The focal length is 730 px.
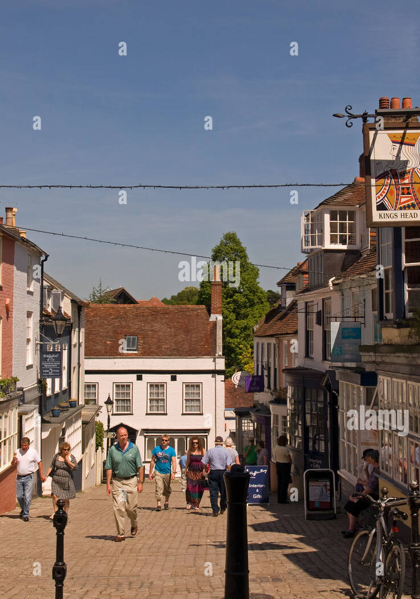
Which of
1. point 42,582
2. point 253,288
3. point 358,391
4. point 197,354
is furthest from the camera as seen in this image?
point 253,288

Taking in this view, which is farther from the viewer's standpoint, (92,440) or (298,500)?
(92,440)

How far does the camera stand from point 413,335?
413 inches

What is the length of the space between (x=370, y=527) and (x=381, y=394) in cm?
554

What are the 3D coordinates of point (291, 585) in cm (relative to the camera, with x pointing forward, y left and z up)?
(865, -97, -339)

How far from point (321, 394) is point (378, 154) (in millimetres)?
11723

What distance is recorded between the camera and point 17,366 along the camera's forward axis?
66.0 feet

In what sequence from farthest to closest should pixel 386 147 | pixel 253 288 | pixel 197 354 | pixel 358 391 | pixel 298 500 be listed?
pixel 253 288, pixel 197 354, pixel 298 500, pixel 358 391, pixel 386 147

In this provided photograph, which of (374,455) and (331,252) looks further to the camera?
(331,252)

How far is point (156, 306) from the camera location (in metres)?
47.0

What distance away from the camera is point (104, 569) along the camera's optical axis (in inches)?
378

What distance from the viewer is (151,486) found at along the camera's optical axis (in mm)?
32411

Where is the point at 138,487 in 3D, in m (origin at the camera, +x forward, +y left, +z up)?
(12.06, 1.18, -3.10)

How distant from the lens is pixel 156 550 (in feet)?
36.6

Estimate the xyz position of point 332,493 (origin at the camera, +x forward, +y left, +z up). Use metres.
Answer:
(15.11, -2.54, -4.02)

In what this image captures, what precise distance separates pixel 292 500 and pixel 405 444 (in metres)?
9.25

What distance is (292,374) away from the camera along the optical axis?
76.1ft

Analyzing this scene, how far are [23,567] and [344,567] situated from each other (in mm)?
4261

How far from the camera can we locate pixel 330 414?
20849 mm

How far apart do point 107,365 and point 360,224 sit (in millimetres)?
24325

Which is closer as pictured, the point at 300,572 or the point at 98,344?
the point at 300,572

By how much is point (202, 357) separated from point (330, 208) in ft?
71.1

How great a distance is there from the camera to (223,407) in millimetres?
42849
